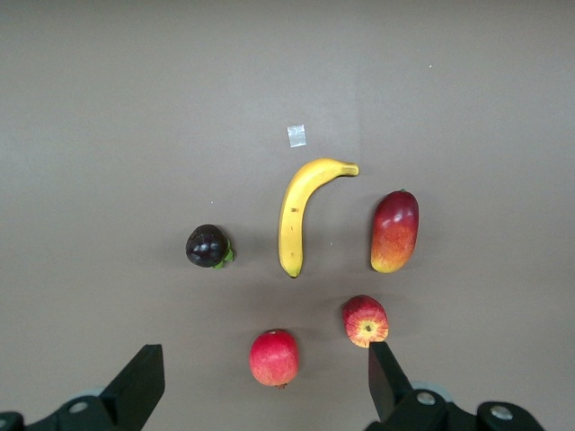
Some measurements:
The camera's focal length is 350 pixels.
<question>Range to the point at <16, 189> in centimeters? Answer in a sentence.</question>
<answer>The camera is separated from the point at <16, 189> by 53.9 cm.</answer>
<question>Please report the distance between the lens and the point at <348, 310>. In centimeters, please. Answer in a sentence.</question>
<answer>In this image, the depth of the point at <348, 310> is roughly 51.6 cm.</answer>
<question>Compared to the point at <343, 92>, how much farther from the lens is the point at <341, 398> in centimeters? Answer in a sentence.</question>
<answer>Measured from the camera, the point at <341, 398> sits behind the point at <343, 92> by 7.7 cm.</answer>
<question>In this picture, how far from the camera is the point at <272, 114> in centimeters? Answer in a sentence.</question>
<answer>The depth at the point at <272, 114> is 51.1 cm.</answer>
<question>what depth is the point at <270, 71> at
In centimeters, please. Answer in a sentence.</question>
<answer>The camera's distance to the point at <270, 71> comes out to 50.2 cm.</answer>
